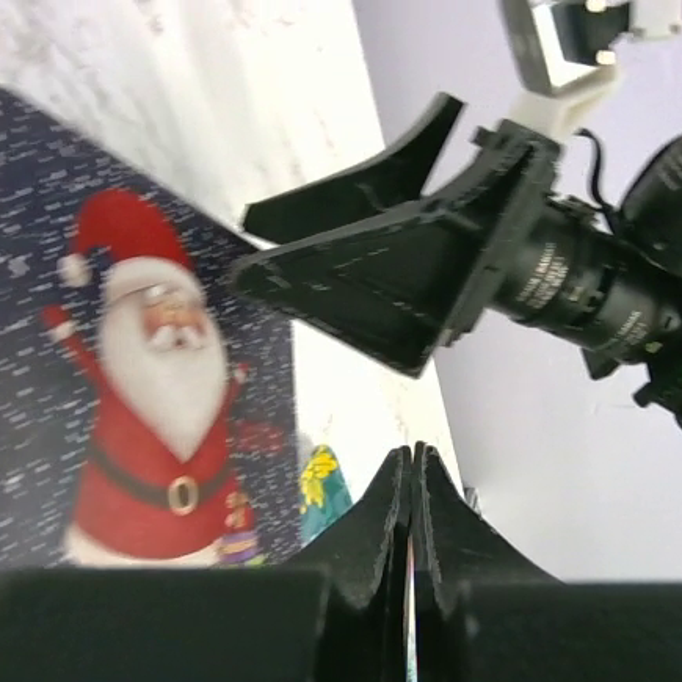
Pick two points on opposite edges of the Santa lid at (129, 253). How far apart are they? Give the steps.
Actual span ≈ 3.5 cm
Opposite edges: (126, 189), (132, 293)
Apparent span = √((132 − 126)² + (293 − 189)²) = 104 px
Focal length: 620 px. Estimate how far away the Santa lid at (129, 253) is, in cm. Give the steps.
Depth = focal length × actual span ÷ apparent span = 620 × 3.5 ÷ 104 = 20.9 cm
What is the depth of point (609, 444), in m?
0.828
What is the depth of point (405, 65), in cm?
68.3
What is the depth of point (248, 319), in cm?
26.5
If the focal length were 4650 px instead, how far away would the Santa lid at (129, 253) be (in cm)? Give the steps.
Depth = focal length × actual span ÷ apparent span = 4650 × 3.5 ÷ 104 = 156.5 cm
